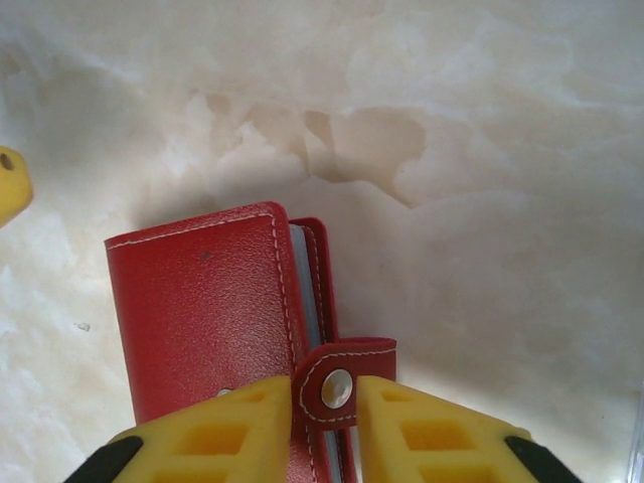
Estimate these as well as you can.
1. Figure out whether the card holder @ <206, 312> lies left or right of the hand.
left
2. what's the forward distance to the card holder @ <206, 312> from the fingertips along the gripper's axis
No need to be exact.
about 1 inch
